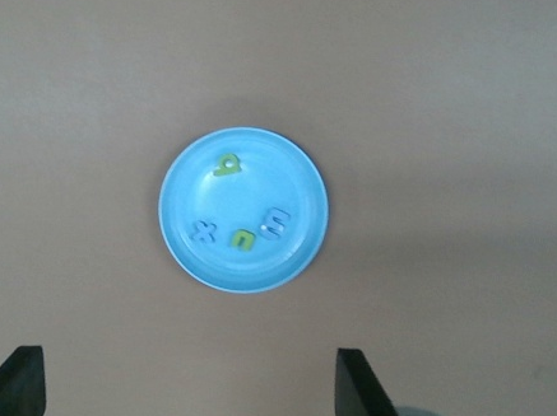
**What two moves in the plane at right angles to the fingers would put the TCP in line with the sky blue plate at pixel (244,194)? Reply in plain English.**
0.038 metres right and 0.018 metres up to line up with the sky blue plate.

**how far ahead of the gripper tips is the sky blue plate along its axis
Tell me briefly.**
0.445 metres or so.

